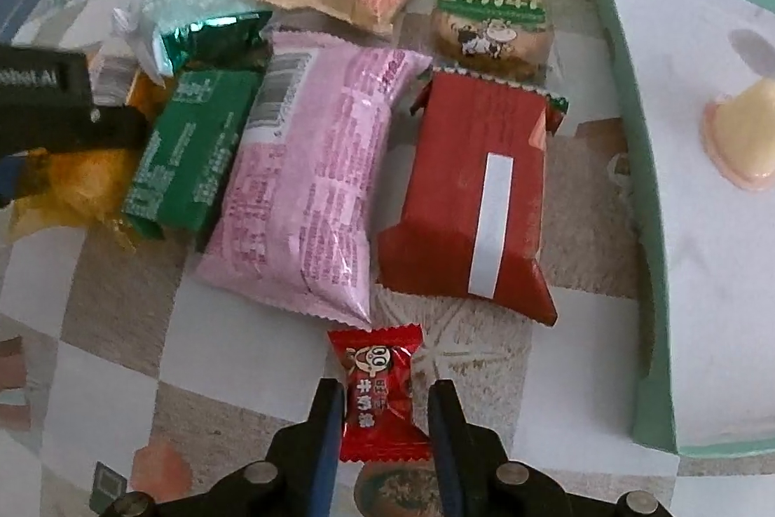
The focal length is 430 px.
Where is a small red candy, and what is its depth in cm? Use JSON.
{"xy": [378, 431], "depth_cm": 11.7}
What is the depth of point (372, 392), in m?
0.122
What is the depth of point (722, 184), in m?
0.135
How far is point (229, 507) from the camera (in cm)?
6.4
